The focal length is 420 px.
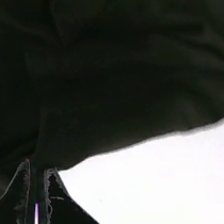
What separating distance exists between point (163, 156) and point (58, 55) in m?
0.10

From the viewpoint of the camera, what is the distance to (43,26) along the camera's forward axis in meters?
0.24

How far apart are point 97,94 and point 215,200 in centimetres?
11.6

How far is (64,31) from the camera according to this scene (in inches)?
9.34

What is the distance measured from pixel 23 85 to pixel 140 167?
0.10 meters

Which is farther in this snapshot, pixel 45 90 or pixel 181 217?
pixel 181 217

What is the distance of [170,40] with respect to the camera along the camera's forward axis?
0.775ft

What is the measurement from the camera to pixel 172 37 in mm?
237

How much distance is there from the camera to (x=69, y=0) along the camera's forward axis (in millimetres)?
228

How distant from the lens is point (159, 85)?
24.4 centimetres

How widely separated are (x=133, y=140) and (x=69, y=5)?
0.09 metres

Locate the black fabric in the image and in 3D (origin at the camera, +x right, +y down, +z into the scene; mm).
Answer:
(124, 23), at (6, -49, 236)

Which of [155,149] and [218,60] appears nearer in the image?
[218,60]

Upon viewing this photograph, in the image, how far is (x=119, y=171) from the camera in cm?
29.4

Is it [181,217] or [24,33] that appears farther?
[181,217]

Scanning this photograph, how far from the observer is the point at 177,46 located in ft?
0.78

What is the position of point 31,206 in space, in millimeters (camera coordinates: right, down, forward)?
(-20, 23, 101)

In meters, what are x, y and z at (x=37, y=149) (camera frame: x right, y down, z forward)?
(-0.044, 0.022, 0.237)
